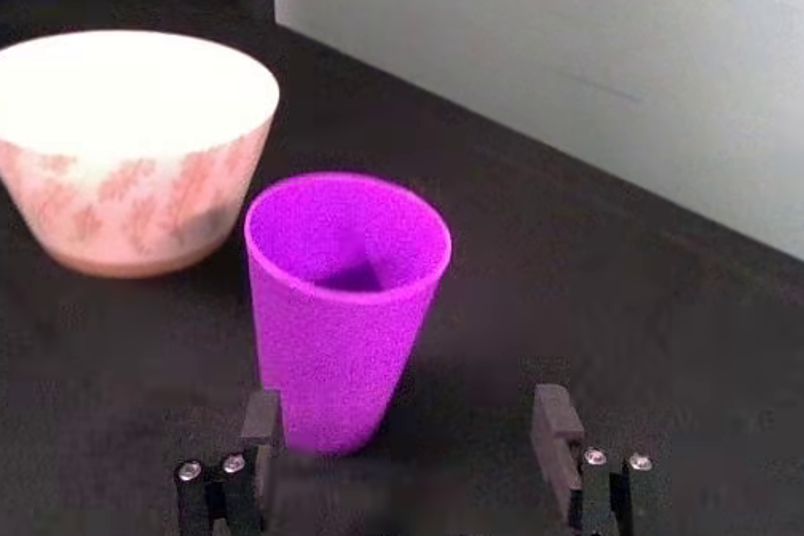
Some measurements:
**Can I get the width of the cup, in mm? No need to be exact.**
56

**Pick the farther one: the cup or the bowl.**
bowl

**Please, the length of the cup, in mm? No need to be exact.**
95

